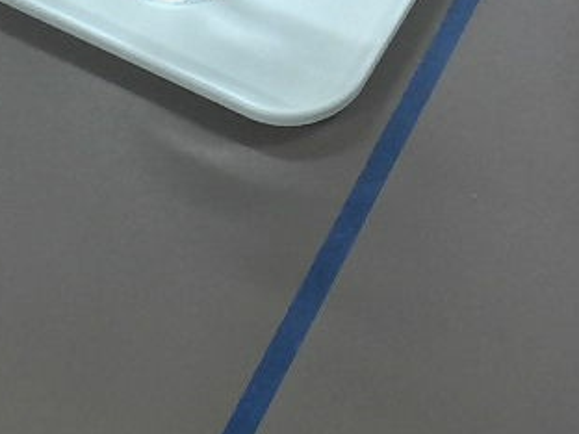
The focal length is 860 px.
[request] How far does the camera sit from point 301,43 (metres)?
[reply] Around 0.352 meters.
[request] From where this photo was taken, how far away is point 156,117 (metres)?
[reply] Around 0.340 meters.
[request] need distance point 156,117 to point 240,80
Report lengths in metres.
[reply] Around 0.035 meters.
[request] depth from camera for point 331,203
Report lengths in metres.
[reply] Around 0.321 meters.
[request] Compute the depth of point 240,80 in camera coordinates. Report lengths in metres.
[reply] Around 0.344 meters.
